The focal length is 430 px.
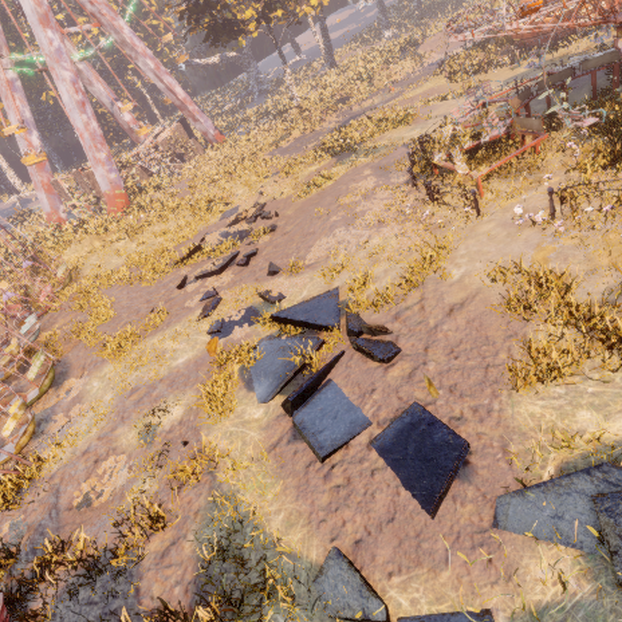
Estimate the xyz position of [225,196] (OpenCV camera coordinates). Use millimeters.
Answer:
(-4806, -6610, 25921)

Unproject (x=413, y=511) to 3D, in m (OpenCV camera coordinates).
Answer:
(1.40, 2.73, 5.59)

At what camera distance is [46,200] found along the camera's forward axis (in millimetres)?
39084

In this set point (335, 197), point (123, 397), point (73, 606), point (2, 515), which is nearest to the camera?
point (73, 606)

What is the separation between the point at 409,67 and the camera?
43.7m

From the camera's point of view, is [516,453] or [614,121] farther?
[614,121]

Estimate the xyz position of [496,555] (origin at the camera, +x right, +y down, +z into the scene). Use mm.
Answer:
(2180, 2867, 4696)

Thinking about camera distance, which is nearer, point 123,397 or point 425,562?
point 425,562

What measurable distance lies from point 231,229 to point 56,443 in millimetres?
11647

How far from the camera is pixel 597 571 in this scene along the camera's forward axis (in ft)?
13.6

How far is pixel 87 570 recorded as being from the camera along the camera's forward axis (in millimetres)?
7239

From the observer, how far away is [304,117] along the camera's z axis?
128ft

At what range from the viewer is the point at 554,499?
4.68 meters

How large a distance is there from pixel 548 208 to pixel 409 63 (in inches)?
1614

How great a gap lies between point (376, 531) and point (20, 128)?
128 feet

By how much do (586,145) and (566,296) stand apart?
7719mm

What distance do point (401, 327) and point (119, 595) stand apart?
22.0 feet

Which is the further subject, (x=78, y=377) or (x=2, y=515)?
(x=78, y=377)

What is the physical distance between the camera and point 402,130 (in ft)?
73.5

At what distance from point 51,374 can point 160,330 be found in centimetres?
333

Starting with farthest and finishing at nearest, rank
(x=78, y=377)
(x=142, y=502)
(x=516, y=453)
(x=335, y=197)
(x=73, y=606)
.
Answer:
1. (x=335, y=197)
2. (x=78, y=377)
3. (x=142, y=502)
4. (x=73, y=606)
5. (x=516, y=453)

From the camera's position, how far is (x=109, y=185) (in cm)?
3478

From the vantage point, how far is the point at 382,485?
612 centimetres
